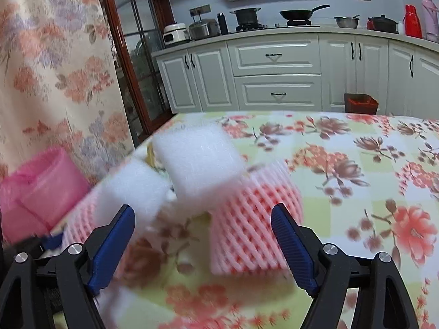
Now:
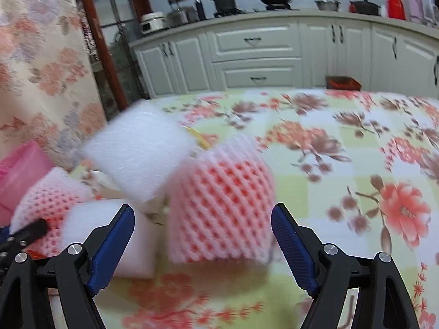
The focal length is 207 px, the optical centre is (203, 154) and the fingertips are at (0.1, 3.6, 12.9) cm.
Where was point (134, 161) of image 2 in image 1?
[189, 176]
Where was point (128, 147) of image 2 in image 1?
[184, 162]
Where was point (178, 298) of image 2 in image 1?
[214, 306]
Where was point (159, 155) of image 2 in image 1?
[209, 172]
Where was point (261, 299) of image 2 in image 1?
[288, 307]
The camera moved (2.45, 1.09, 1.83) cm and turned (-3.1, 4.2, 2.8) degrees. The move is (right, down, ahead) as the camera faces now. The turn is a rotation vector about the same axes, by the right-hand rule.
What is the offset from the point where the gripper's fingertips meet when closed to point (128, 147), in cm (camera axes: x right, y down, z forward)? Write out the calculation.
Same point in image 1: (184, 162)
Lens distortion: too large to triangulate
Depth by eye ~ 12.6 cm
Right of the camera ~ -4.8 cm
Down from the camera ~ -0.5 cm
From the fingertips = (right, down, depth) - fingertips = (-4.8, -0.5, 12.6) - (0.1, 3.6, 12.9) = (-4.9, -4.1, -0.3) cm
Between the fingers? no
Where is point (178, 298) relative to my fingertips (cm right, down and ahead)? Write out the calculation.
Same point in image 1: (214, 306)
Lens distortion: too large to triangulate
Depth by eye ~ 13.5 cm
Right of the camera ~ -2.0 cm
Down from the camera ~ 11.5 cm
From the fingertips = (right, down, depth) - fingertips = (-2.0, 11.5, 13.5) - (0.1, 3.6, 12.9) = (-2.1, 7.9, 0.6) cm
Between the fingers? no
